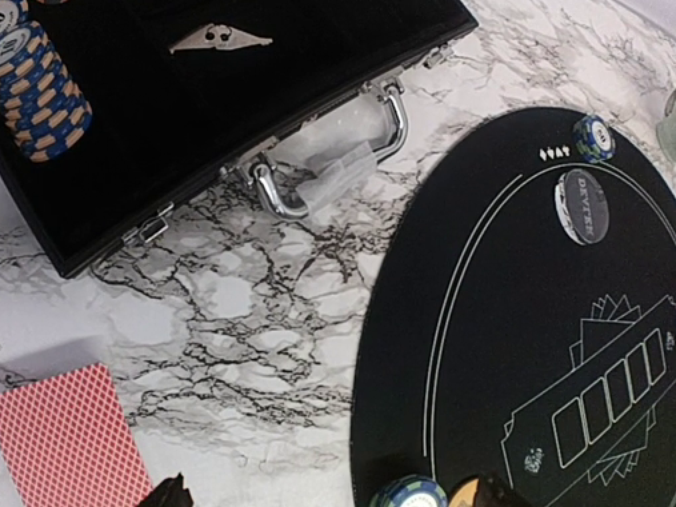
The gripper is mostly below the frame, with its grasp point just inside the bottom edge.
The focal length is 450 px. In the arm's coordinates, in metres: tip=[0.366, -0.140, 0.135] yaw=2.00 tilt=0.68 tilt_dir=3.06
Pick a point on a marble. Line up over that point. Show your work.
Marble: at (226, 326)
Where the gripper would land: (237, 415)
Offset right in the image ≈ -0.005 m
Offset up in the image ≈ 0.044 m
Image right, in the arm's axes = (cos(yaw), sin(yaw)) = (cos(2.00), sin(2.00)) = (-0.416, 0.909)
Image up, in the arm's axes = (-sin(yaw), cos(yaw)) = (-0.909, -0.416)
Move = offset right × image right + offset up × image up = -0.005 × (-0.416, 0.909) + 0.044 × (-0.909, -0.416) = (-0.038, -0.023) m
Target = tip + move = (0.366, -0.140) + (-0.038, -0.023) = (0.328, -0.163) m
Length of the move = √((-0.038)² + (-0.023)²) = 0.044 m
Lined up already (within 0.02 m)? 0.044 ≥ 0.02, so no
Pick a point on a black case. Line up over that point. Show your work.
Black case: at (178, 118)
Where the gripper would land: (237, 415)
Offset right in the image ≈ -0.034 m
Offset up in the image ≈ 0.141 m
Image right, in the arm's axes = (cos(yaw), sin(yaw)) = (cos(2.00), sin(2.00)) = (-0.416, 0.909)
Image up, in the arm's axes = (-sin(yaw), cos(yaw)) = (-0.909, -0.416)
Move = offset right × image right + offset up × image up = -0.034 × (-0.416, 0.909) + 0.141 × (-0.909, -0.416) = (-0.114, -0.090) m
Target = tip + move = (0.366, -0.140) + (-0.114, -0.090) = (0.252, -0.230) m
Length of the move = √((-0.114)² + (-0.090)²) = 0.145 m
Lined up already (within 0.02 m)? 0.145 ≥ 0.02, so no
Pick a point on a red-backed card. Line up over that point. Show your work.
Red-backed card: at (71, 452)
Where the gripper would land: (237, 415)
Offset right in the image ≈ -0.080 m
Offset up in the image ≈ -0.015 m
Image right, in the arm's axes = (cos(yaw), sin(yaw)) = (cos(2.00), sin(2.00)) = (-0.416, 0.909)
Image up, in the arm's axes = (-sin(yaw), cos(yaw)) = (-0.909, -0.416)
Move = offset right × image right + offset up × image up = -0.080 × (-0.416, 0.909) + (-0.015) × (-0.909, -0.416) = (0.047, -0.066) m
Target = tip + move = (0.366, -0.140) + (0.047, -0.066) = (0.413, -0.206) m
Length of the move = √(0.047² + (-0.066)²) = 0.081 m
Lined up already (within 0.02 m)? 0.081 ≥ 0.02, so no
